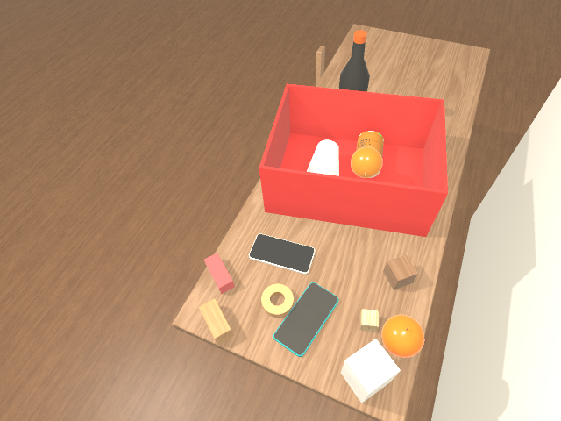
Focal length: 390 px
The cube at 400,272 sits 83 centimetres from the camera.
The box at 369,370 sits 67 centimetres from the camera.
The distance between the lens and the cup at 325,157 is 98 centimetres.
